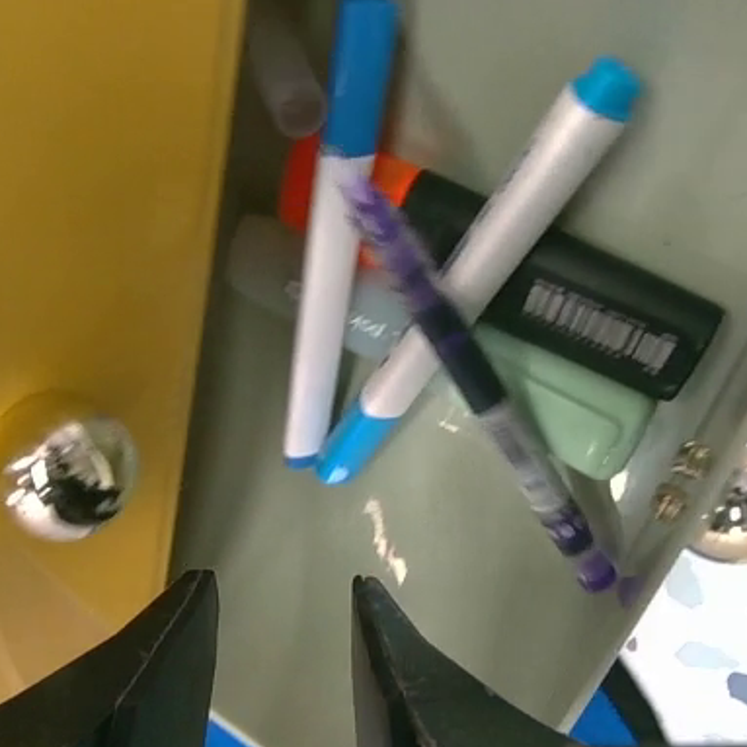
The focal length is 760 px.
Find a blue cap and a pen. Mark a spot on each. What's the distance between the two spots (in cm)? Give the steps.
Blue cap: pixel (609, 86), depth ≈ 13.6 cm
Pen: pixel (443, 328), depth ≈ 16.2 cm
Offset in the image plane ≈ 4.8 cm
Depth offset = 16.2 - 13.6 = 2.6 cm
Straight-line distance = √(offset in the image plane² + depth offset²) = √(4.8² + 2.6²) = 5.5 cm
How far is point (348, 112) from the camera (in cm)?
15.9
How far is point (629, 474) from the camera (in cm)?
18.8
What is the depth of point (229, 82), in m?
0.118
